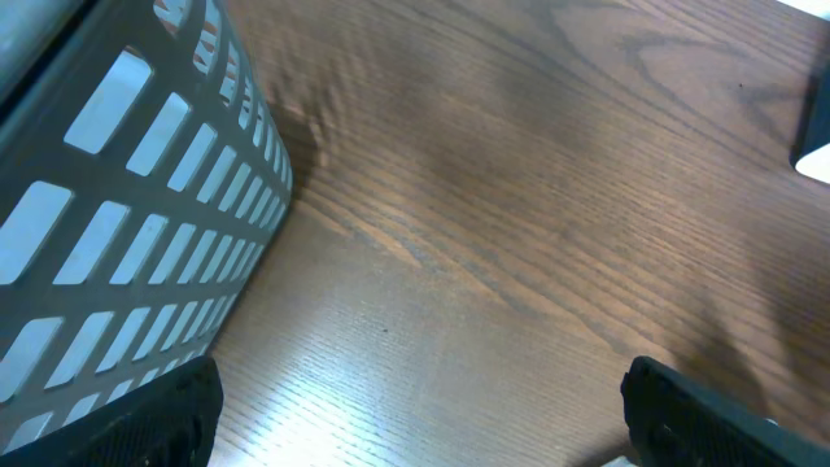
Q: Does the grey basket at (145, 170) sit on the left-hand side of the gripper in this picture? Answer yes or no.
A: Yes.
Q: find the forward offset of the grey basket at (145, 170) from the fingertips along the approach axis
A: Roughly 4.9 centimeters.
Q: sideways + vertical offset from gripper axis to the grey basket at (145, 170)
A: Left 8.1 centimeters, up 3.4 centimeters.
